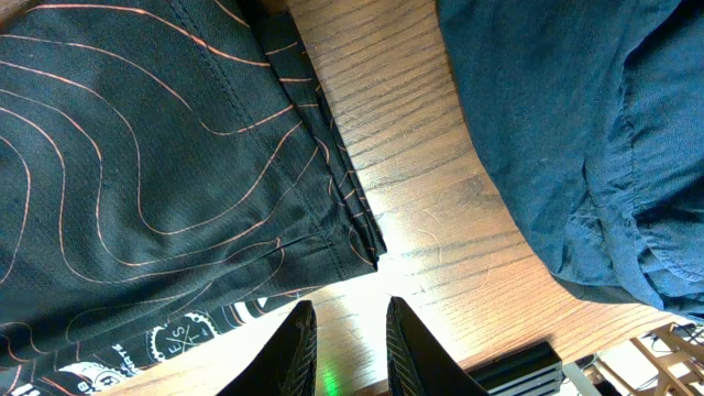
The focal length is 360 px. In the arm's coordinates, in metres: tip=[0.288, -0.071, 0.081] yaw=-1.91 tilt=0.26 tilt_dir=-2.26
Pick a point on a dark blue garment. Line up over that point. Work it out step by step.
Dark blue garment: pixel (572, 143)
Where the gripper would land: (303, 175)
Gap right in the image ≈ 0.116 m
Gap up in the image ≈ 0.021 m
Image right, in the arm's axes = (cos(yaw), sin(yaw)) = (cos(-1.91), sin(-1.91)) = (-0.333, -0.943)
Image up, in the arm's axes = (-sin(yaw), cos(yaw)) = (0.943, -0.333)
Move = gap right × image right + gap up × image up = 0.116 × (-0.333, -0.943) + 0.021 × (0.943, -0.333) = (-0.019, -0.116) m
New position = tip + move = (0.288, -0.071) + (-0.019, -0.116) = (0.269, -0.187) m
Distance to move = √((-0.019)² + (-0.116)²) = 0.118 m
Lined up before moving (within 0.02 m)? 0.118 ≥ 0.02, so no
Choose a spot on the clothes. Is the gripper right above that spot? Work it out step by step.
Clothes: pixel (143, 165)
Where the gripper would land: (303, 175)
Gap right in the image ≈ -0.069 m
Gap up in the image ≈ 0.012 m
Image right, in the arm's axes = (cos(yaw), sin(yaw)) = (cos(-1.91), sin(-1.91)) = (-0.333, -0.943)
Image up, in the arm's axes = (-sin(yaw), cos(yaw)) = (0.943, -0.333)
Move = gap right × image right + gap up × image up = -0.069 × (-0.333, -0.943) + 0.012 × (0.943, -0.333) = (0.034, 0.061) m
New position = tip + move = (0.288, -0.071) + (0.034, 0.061) = (0.322, -0.010) m
Distance to move = √(0.034² + 0.061²) = 0.070 m
Lined up (within 0.02 m)? 0.070 ≥ 0.02, so no
